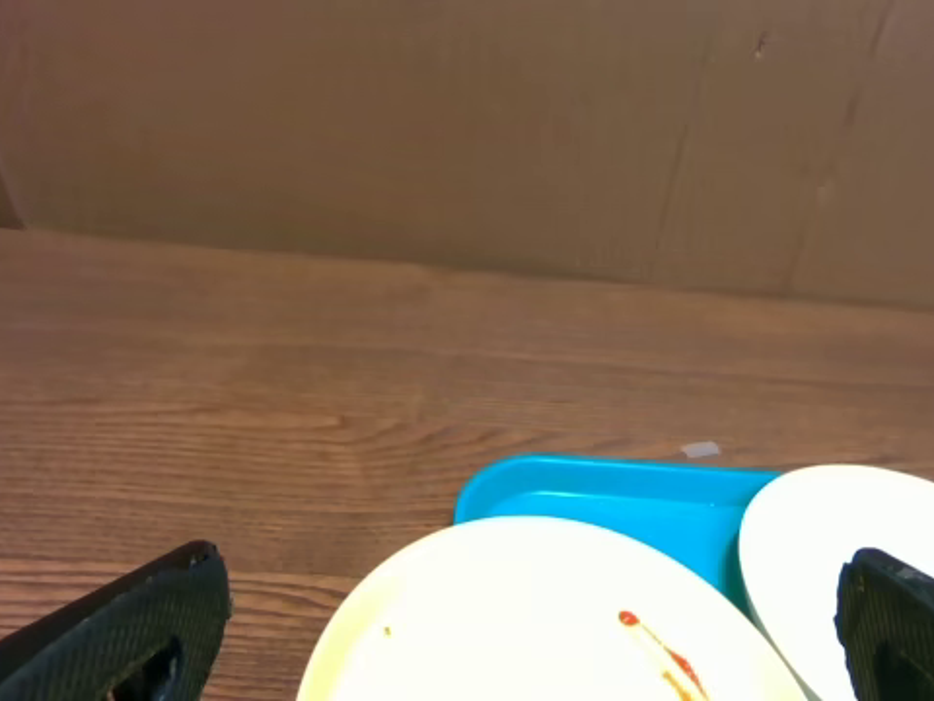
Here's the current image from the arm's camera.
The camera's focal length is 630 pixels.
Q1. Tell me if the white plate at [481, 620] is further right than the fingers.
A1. No

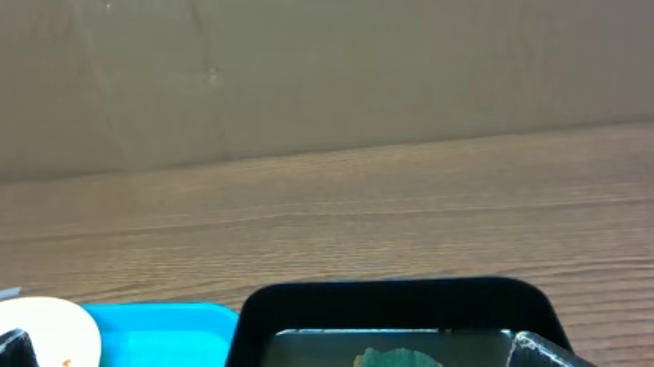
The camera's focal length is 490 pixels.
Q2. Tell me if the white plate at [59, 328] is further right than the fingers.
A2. No

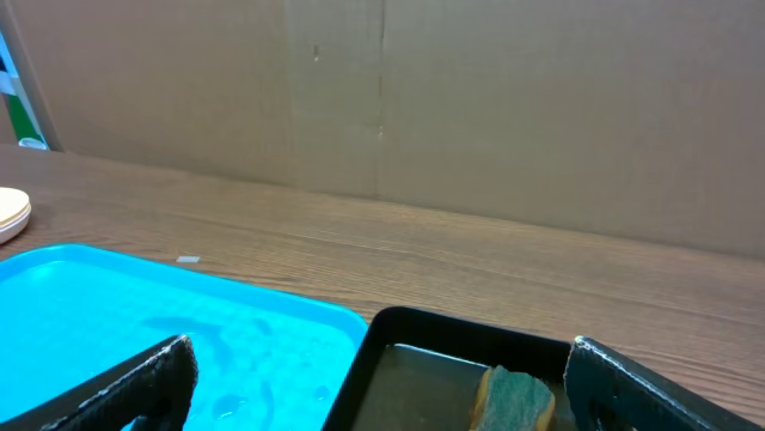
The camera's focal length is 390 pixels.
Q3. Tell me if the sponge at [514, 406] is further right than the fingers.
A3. Yes

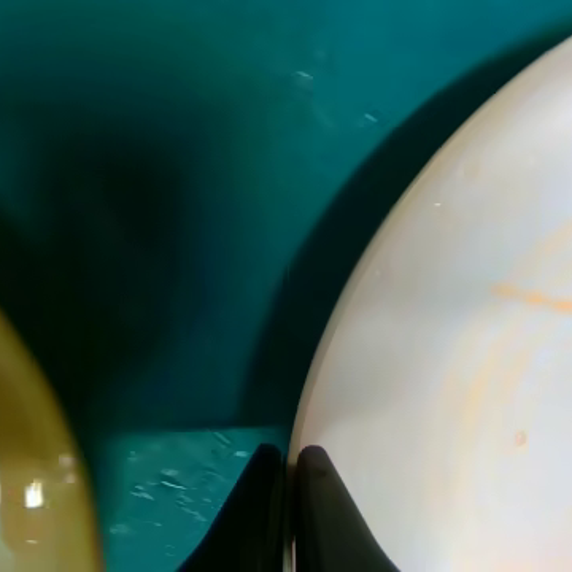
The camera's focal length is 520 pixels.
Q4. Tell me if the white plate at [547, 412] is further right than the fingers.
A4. Yes

